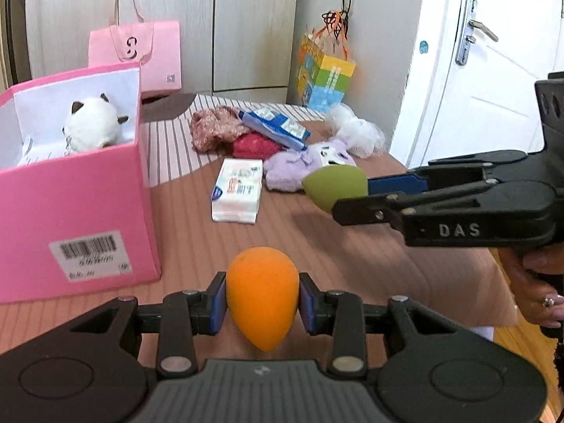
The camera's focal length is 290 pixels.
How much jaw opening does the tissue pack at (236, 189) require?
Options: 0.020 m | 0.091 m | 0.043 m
0.043 m
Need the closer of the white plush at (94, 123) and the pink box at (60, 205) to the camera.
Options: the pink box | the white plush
the pink box
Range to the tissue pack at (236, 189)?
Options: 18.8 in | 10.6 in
10.6 in
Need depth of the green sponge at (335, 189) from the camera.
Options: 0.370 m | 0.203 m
0.203 m
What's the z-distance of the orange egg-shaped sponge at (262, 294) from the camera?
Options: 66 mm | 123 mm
123 mm
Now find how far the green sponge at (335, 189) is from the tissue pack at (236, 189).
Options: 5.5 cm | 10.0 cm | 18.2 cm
10.0 cm
